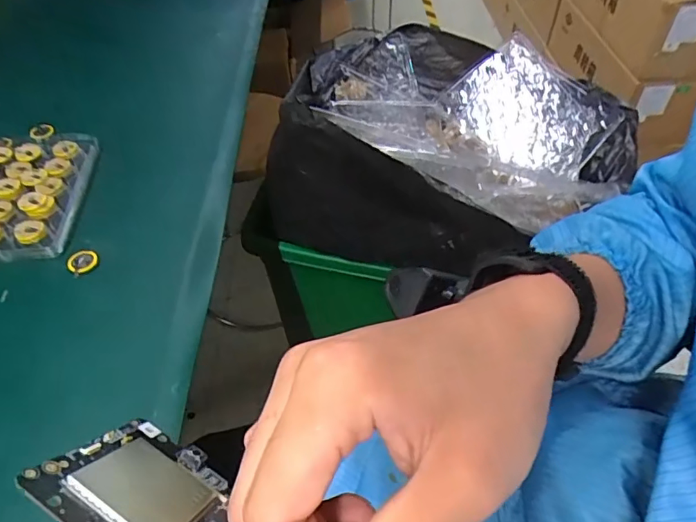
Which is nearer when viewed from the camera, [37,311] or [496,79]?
[37,311]

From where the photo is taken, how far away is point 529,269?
23.2 cm

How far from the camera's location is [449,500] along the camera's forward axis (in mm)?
150

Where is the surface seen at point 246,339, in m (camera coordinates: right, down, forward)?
(-0.241, 0.185, 1.147)

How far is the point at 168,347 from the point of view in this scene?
307mm

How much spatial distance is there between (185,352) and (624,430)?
0.287 meters

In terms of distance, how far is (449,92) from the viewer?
740 millimetres

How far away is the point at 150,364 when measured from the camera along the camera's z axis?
29.6cm

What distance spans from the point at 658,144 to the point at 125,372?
1.578m

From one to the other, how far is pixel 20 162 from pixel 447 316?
1.245ft

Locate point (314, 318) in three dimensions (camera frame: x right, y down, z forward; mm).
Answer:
(-45, 77, 653)

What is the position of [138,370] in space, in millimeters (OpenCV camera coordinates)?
(-127, 67, 293)

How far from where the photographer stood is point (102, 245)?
364mm

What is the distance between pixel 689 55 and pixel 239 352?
1.368 m

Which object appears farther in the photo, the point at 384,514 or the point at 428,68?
the point at 428,68

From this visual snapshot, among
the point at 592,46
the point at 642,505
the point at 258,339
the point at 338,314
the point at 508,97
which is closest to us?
the point at 642,505

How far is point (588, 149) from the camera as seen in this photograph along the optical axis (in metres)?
0.676

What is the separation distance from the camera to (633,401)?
14.51 inches

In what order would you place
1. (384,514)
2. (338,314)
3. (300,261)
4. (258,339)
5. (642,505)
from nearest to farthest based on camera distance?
(384,514)
(642,505)
(300,261)
(338,314)
(258,339)

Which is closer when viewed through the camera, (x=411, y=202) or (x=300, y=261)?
(x=411, y=202)

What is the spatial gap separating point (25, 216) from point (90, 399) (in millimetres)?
165

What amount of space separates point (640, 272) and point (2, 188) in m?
0.445

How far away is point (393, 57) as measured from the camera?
0.734 m
